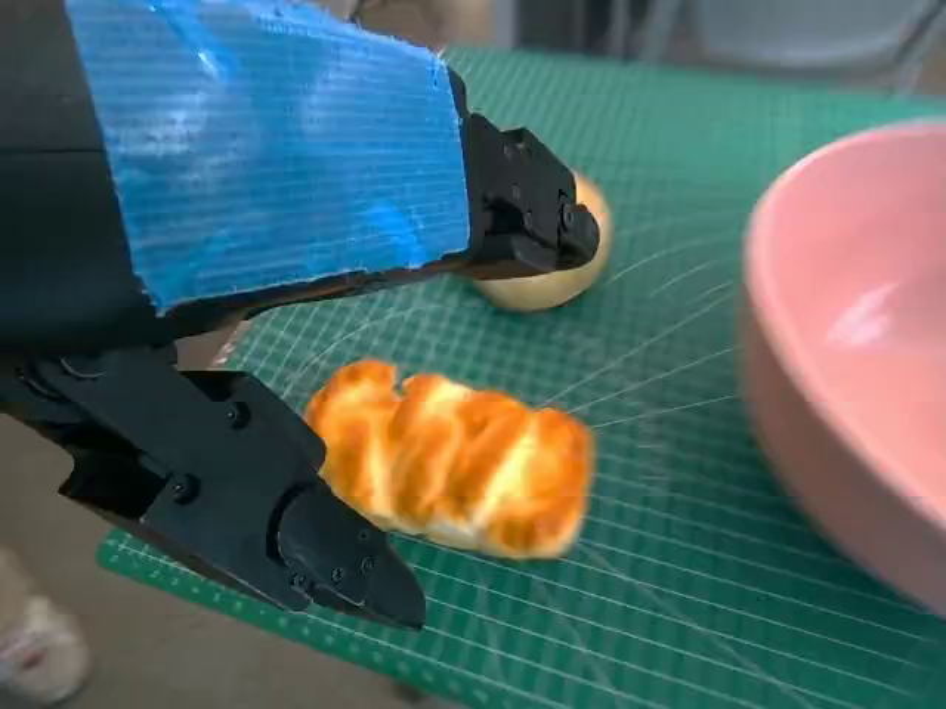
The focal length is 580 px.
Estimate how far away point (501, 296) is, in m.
0.28
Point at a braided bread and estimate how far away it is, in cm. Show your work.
Location: (451, 460)
Opposite edges: (426, 538), (465, 386)
Size in pixels = sqrt((465 - 426)**2 + (538 - 386)**2) = 157 px
Actual size ~ 5.6 cm
Distance from the camera = focal length * actual size / size in pixels = 580 * 5.6 / 157 = 20.7 cm
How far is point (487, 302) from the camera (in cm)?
29.2
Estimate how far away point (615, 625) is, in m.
0.20
